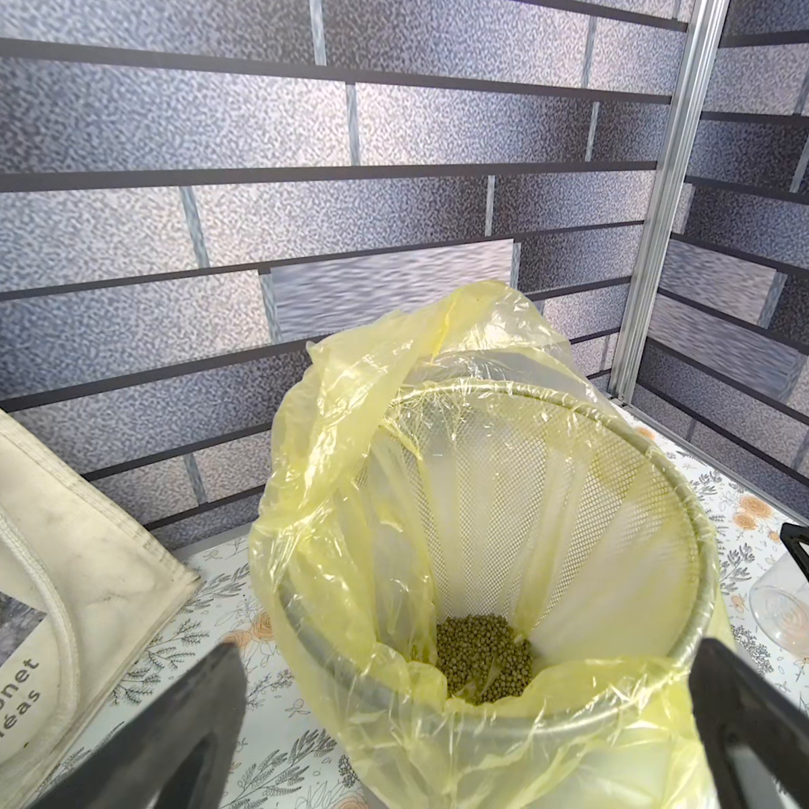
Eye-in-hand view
Q1. Say whether the arm needs to shift left or right to align with the bin at (648, 449).
A1. right

Q2. How far should I advance the hand so its fingertips are level with the bin at (648, 449)?
A2. roughly 18.8 cm

